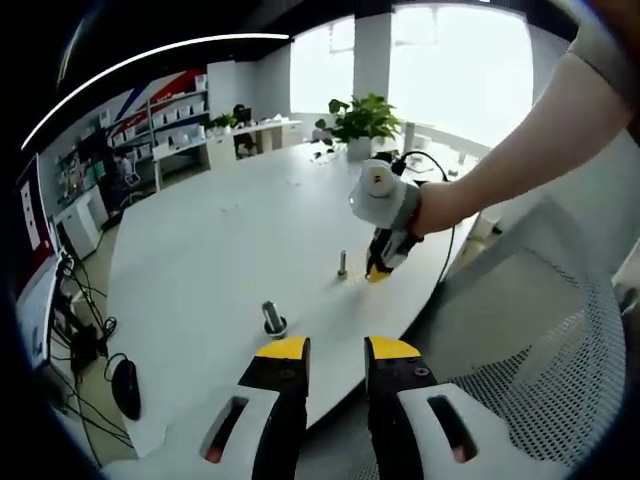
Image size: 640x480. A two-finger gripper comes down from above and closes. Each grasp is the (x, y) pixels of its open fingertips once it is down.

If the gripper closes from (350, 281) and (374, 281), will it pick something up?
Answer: No

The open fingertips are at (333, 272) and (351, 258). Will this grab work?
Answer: Yes

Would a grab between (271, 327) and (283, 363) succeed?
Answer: No

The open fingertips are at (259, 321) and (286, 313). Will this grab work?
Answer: Yes

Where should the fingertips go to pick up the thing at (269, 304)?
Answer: [[262, 322], [284, 315]]

